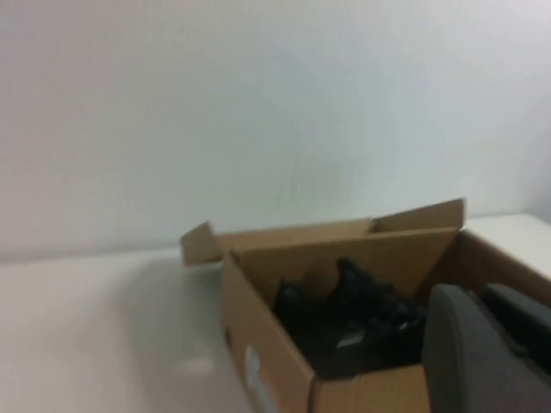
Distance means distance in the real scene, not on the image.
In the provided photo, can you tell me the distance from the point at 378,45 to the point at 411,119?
0.145m

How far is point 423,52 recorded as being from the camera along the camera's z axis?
0.819m

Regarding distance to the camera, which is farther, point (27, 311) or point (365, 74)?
point (365, 74)

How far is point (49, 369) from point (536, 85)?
2.942ft

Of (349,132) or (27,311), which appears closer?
(27,311)

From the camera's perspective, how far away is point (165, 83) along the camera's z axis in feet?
2.286

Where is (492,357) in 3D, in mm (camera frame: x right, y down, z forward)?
(33, 21, 80)

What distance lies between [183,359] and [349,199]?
1.437 feet

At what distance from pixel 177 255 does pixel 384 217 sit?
1.066ft

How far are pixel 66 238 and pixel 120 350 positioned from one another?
0.807ft

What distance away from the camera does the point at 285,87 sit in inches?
29.91

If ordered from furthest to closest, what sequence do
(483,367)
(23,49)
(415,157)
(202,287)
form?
(415,157)
(202,287)
(23,49)
(483,367)

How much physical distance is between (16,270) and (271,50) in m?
0.464

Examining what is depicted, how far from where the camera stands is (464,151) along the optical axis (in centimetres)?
94.4

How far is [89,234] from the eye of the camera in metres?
0.764

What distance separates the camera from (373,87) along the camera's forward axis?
2.672 feet

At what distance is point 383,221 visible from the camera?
0.815 meters

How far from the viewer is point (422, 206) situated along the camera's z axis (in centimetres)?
96.7

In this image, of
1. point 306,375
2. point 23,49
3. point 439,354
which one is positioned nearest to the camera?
point 439,354

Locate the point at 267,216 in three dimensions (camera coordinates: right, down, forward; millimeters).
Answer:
(-8, -3, 853)

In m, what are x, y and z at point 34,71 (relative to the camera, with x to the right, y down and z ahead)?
(-0.287, -0.177, 0.636)

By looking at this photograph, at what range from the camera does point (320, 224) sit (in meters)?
0.824

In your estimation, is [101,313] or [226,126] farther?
[226,126]
